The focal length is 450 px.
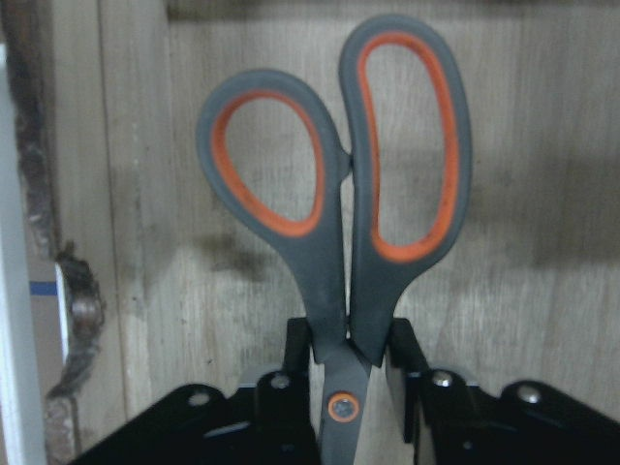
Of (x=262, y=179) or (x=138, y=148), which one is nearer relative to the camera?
(x=138, y=148)

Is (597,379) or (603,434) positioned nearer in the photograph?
(603,434)

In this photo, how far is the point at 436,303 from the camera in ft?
0.63

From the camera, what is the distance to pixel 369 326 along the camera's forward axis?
140mm

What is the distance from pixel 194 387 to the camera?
4.19 inches

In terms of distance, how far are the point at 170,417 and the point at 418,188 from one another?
131 mm

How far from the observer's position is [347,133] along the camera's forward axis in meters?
0.19

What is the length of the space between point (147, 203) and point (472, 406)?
0.12 meters

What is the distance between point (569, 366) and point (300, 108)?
16.5 cm

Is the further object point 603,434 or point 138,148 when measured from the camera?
point 138,148

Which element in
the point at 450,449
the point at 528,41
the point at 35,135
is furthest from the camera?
the point at 528,41

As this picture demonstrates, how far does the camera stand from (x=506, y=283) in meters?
0.19

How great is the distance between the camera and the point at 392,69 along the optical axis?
7.17 inches

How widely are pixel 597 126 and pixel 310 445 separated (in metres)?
0.18

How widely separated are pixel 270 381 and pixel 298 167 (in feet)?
0.33

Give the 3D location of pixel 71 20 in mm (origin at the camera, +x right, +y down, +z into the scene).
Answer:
(-68, -59, 125)

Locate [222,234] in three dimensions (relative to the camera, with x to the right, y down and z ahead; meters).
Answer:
(-0.039, 0.001, 0.188)

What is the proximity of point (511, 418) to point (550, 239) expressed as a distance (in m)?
0.11

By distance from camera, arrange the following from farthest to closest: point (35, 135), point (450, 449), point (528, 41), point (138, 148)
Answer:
point (528, 41), point (138, 148), point (35, 135), point (450, 449)

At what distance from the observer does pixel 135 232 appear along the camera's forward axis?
0.15 meters

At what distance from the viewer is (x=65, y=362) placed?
13.7 cm

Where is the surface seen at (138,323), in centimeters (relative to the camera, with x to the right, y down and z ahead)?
(-6.1, 3.2, 15.6)

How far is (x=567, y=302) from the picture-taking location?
19.3 cm
